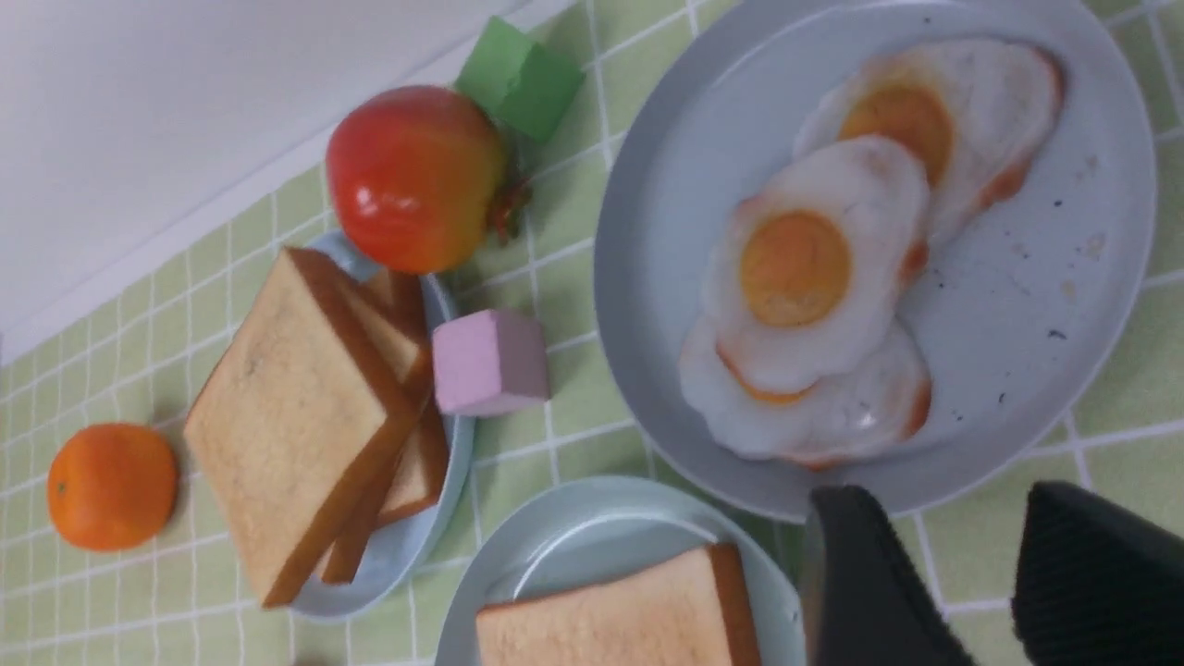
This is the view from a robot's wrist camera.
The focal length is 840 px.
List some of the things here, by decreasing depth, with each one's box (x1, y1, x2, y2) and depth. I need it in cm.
orange fruit: [47, 423, 178, 551], 49.1 cm
light blue plate: [291, 231, 474, 622], 39.9 cm
bread slice: [184, 249, 421, 608], 37.9 cm
bread slice: [365, 270, 450, 527], 37.1 cm
bread slice: [317, 283, 433, 585], 36.3 cm
green block: [455, 17, 585, 143], 35.6 cm
pink cube: [432, 310, 549, 416], 33.4 cm
large gray plate: [436, 476, 806, 666], 33.2 cm
bread slice: [476, 544, 761, 666], 28.0 cm
fried egg: [701, 136, 929, 401], 27.2 cm
fried egg: [678, 317, 931, 470], 26.8 cm
fried egg: [794, 39, 1065, 251], 26.2 cm
large gray plate: [595, 0, 1156, 522], 25.2 cm

